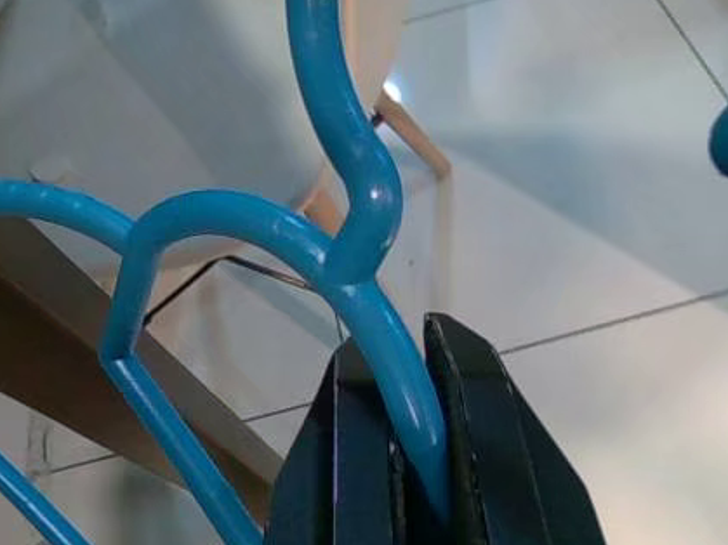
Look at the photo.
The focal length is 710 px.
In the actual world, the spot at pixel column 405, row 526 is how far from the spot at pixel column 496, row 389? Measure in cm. 1.8 cm
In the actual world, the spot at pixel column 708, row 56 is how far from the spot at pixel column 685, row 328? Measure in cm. 39.5 cm
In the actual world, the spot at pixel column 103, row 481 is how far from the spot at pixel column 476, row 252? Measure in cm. 51.9 cm
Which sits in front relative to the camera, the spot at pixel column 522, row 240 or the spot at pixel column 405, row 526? the spot at pixel column 405, row 526
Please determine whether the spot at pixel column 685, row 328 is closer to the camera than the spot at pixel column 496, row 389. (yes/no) no
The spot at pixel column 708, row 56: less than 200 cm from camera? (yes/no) yes
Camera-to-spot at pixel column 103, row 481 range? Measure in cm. 82.1 cm
